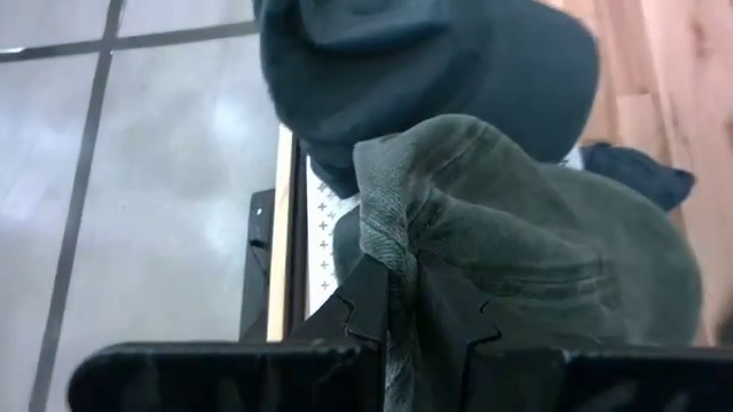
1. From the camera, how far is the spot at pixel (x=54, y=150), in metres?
Approximately 1.616 m.
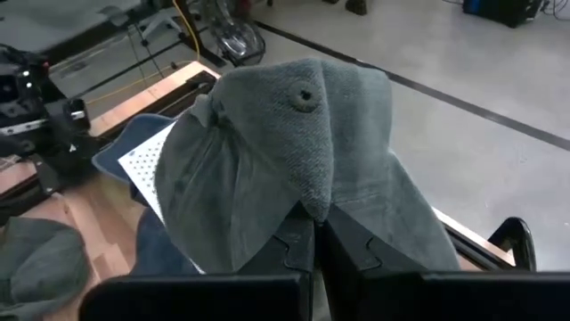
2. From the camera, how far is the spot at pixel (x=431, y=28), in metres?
Approximately 2.291 m.
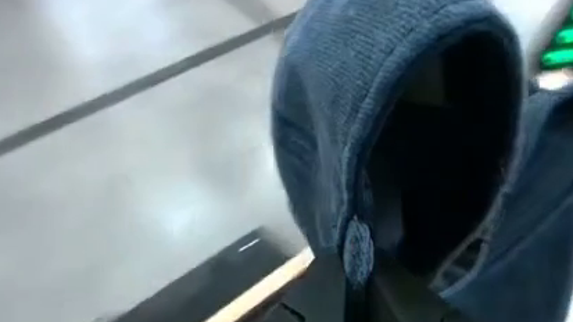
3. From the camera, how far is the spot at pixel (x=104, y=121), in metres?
Approximately 1.787 m.
